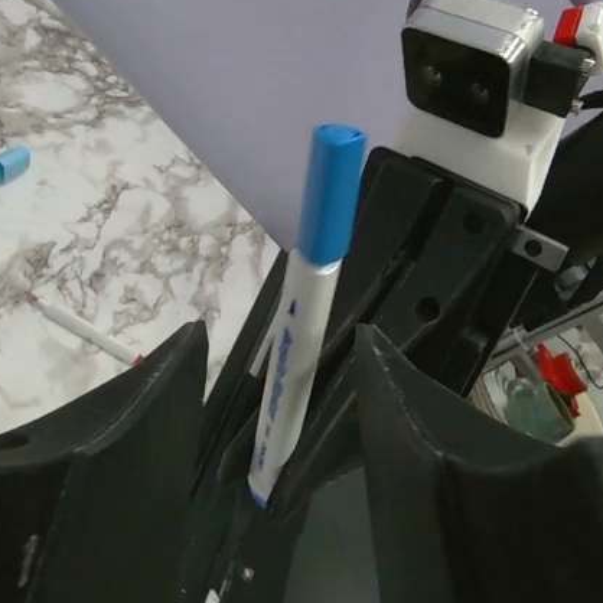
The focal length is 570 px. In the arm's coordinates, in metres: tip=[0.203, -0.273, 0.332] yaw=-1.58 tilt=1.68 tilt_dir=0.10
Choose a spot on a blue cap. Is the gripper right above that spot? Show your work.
Blue cap: pixel (338, 144)
Spot straight below the gripper: (281, 334)
Offset right in the image ≈ -0.029 m (as if seen from straight overhead; perspective puts the point's pixel right of the landing spot)
Offset up in the image ≈ 0.006 m
Image right, in the arm's axes = (cos(yaw), sin(yaw)) = (cos(-1.58), sin(-1.58)) = (-0.009, -1.000)
Image up, in the arm's axes = (-sin(yaw), cos(yaw)) = (1.000, -0.009)
Move = offset right * image right + offset up * image up = -0.029 * (-0.009, -1.000) + 0.006 * (1.000, -0.009) = (0.006, 0.029) m
New position = tip + move = (0.203, -0.273) + (0.006, 0.029) = (0.209, -0.244) m
Distance to move = sqrt(0.006^2 + 0.029^2) = 0.030 m
Lined up (within 0.02 m)? 0.030 >= 0.02, so no
